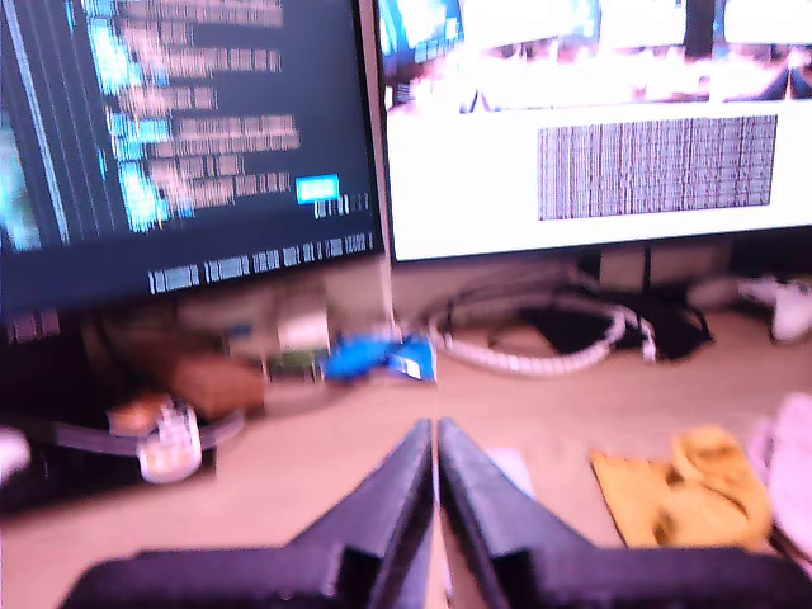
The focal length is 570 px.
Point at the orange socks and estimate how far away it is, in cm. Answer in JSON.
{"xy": [685, 487], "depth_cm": 33.6}
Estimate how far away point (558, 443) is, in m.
0.393
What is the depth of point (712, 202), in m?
0.648
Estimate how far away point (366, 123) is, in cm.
56.6
